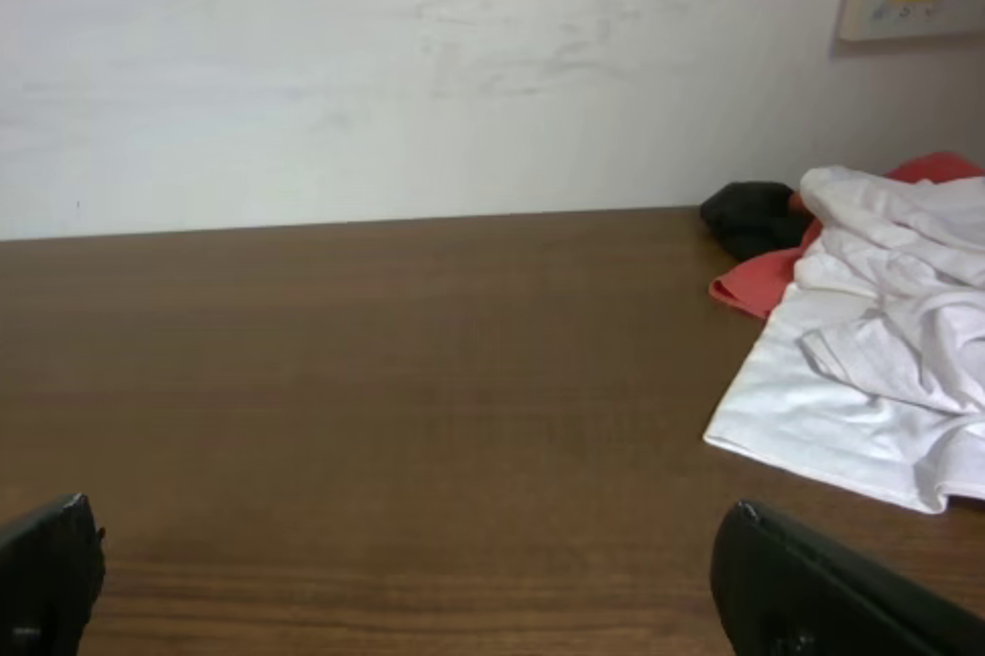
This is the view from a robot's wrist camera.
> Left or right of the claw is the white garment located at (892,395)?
Right
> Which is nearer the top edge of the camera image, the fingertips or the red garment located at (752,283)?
The red garment located at (752,283)
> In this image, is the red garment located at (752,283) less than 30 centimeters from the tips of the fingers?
Nope
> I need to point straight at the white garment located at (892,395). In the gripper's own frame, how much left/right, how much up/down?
Right 257 millimeters, down 125 millimeters
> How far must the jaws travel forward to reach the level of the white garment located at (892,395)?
About 223 millimeters
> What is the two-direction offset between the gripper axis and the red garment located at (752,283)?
Right 240 millimeters, down 117 millimeters
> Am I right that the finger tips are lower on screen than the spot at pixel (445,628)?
Nope
